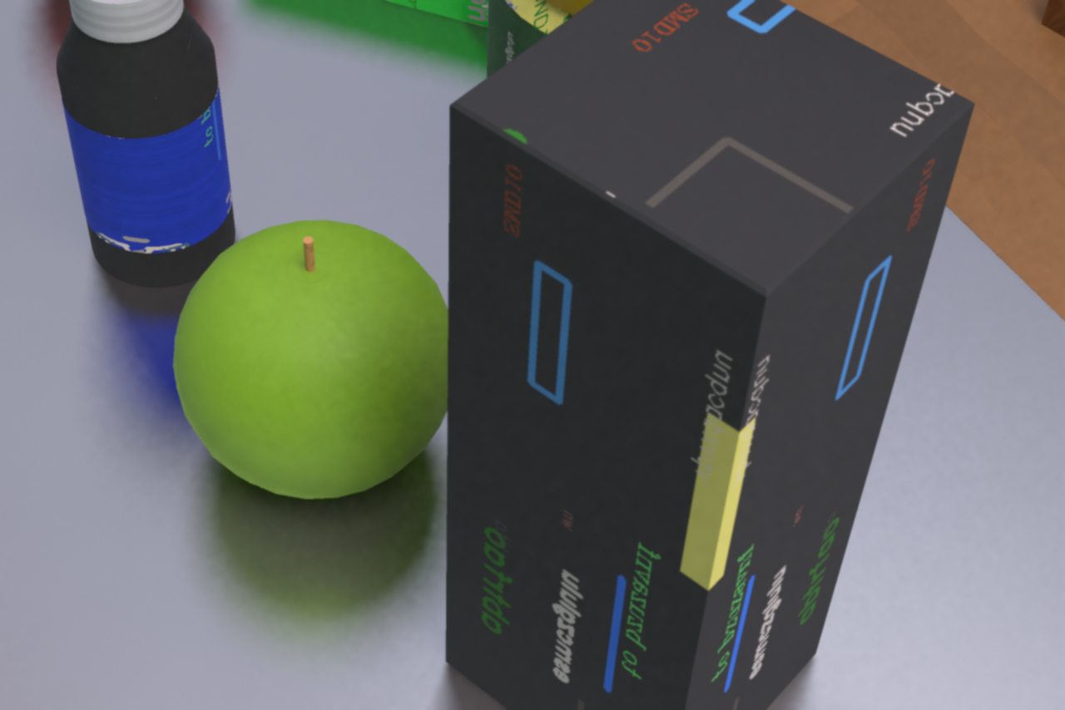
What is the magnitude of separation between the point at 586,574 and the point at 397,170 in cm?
23.0

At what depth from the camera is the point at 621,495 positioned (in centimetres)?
36.7

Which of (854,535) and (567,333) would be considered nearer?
(567,333)

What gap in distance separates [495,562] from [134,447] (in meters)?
0.140

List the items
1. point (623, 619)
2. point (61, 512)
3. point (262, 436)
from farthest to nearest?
point (61, 512), point (262, 436), point (623, 619)

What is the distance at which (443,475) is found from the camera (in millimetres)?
510

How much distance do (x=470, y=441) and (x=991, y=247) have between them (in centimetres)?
24.7

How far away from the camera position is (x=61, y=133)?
0.596m

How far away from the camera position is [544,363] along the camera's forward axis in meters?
0.358

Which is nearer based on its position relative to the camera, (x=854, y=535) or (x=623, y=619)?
(x=623, y=619)

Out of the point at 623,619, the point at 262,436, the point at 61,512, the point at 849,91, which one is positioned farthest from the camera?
the point at 61,512

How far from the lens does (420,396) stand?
1.541 ft

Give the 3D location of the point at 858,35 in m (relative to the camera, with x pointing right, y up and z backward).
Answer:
(0.114, 0.112, -0.645)

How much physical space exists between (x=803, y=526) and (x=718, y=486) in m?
0.062

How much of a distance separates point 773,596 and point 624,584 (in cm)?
4.1

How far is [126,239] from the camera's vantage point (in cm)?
53.8

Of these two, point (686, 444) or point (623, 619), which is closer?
point (686, 444)

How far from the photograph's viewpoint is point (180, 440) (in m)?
0.515

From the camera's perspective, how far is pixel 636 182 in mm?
317

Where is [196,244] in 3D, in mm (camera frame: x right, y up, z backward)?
(-100, 33, -545)

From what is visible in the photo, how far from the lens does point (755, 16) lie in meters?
0.348

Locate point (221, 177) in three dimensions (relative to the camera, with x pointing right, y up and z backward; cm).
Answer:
(-9.1, 5.2, -54.0)
